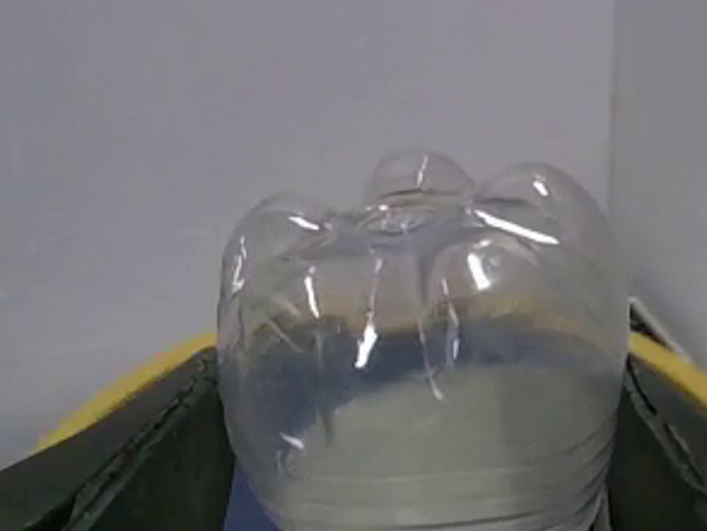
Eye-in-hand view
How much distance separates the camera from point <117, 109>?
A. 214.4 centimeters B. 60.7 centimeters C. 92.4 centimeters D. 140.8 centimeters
B.
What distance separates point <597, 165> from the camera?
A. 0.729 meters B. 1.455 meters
A.
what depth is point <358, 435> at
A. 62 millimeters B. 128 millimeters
B.
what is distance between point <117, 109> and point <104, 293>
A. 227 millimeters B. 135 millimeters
B.
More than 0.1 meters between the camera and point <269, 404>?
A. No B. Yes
B.
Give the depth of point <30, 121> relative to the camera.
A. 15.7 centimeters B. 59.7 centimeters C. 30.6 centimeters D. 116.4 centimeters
B.
